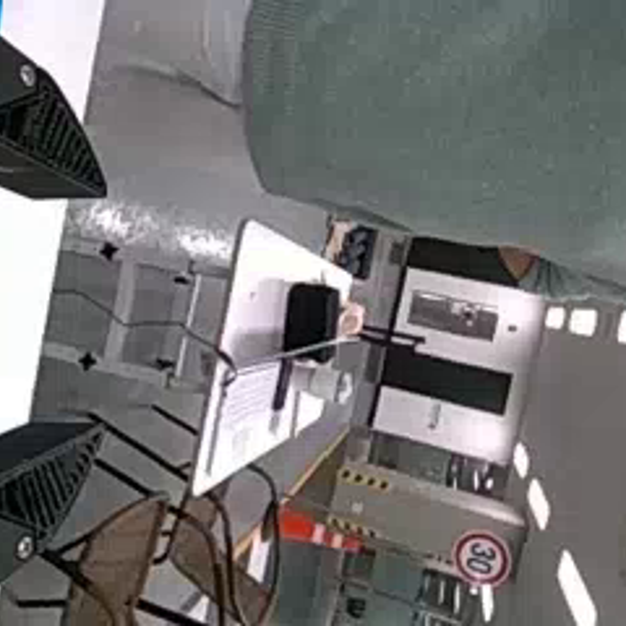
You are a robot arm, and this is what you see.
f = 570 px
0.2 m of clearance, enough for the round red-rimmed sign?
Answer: no
